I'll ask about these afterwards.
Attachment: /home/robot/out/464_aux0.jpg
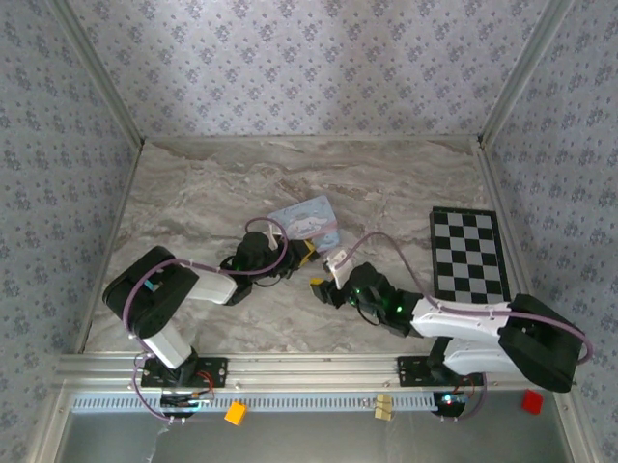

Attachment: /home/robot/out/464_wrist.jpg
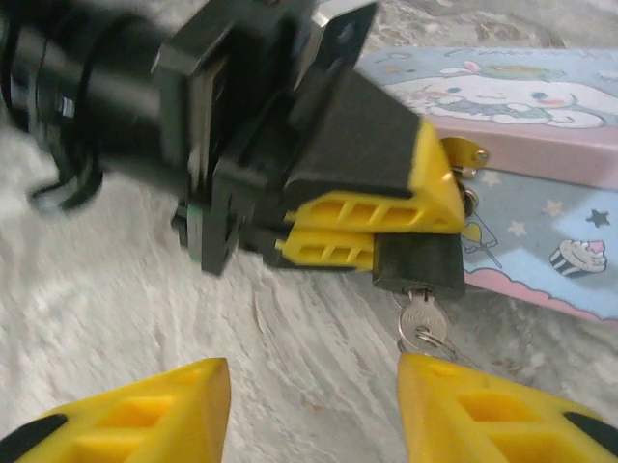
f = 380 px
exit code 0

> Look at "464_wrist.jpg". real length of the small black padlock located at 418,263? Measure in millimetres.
31
